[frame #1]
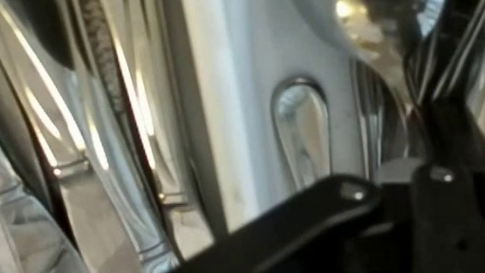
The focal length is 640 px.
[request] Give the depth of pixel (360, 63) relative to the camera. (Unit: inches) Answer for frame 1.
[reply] Around 6.4 inches.
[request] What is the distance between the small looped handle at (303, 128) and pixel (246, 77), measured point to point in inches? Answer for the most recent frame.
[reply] Around 1.1 inches.
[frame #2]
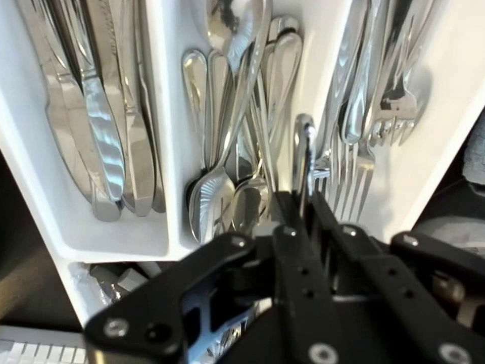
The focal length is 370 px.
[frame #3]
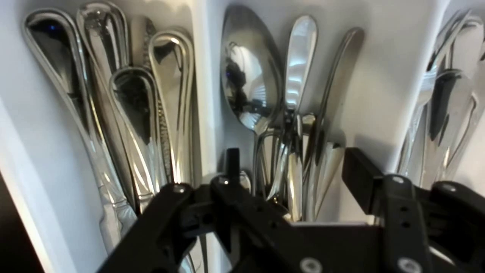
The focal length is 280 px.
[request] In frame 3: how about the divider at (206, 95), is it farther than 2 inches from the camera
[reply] Yep.
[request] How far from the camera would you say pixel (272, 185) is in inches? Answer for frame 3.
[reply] Around 6.9 inches.
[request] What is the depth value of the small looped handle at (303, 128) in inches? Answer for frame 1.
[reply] Around 6.7 inches.
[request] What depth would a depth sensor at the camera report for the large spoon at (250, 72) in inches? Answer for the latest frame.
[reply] Around 5.7 inches.
